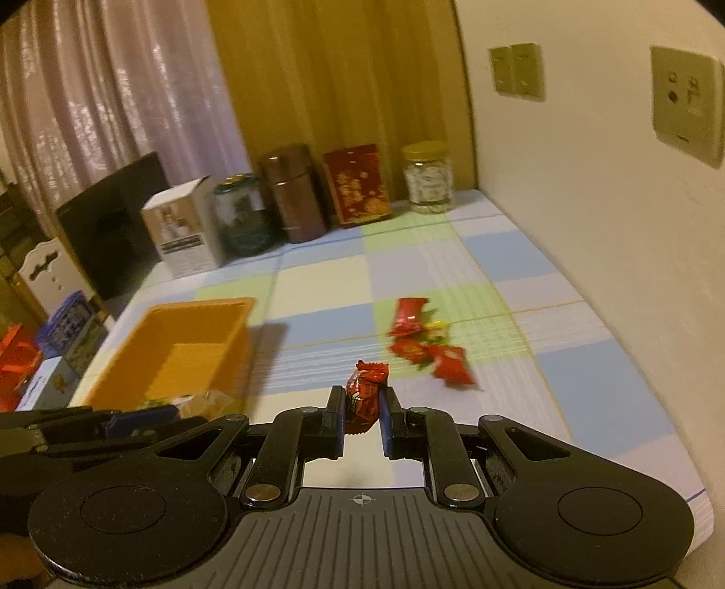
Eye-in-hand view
Q1. Camera distance of the red wrapped candy seen at x=364, y=392?
A1. approx. 0.138 m

Q2. Along the viewing direction, how far away is the spot at x=162, y=460?
A2. approx. 0.061 m

Q3. Based on this photo, what's the distance between the red wrapped candy seen at x=364, y=392 and the spot at x=526, y=520?
A3. approx. 0.095 m

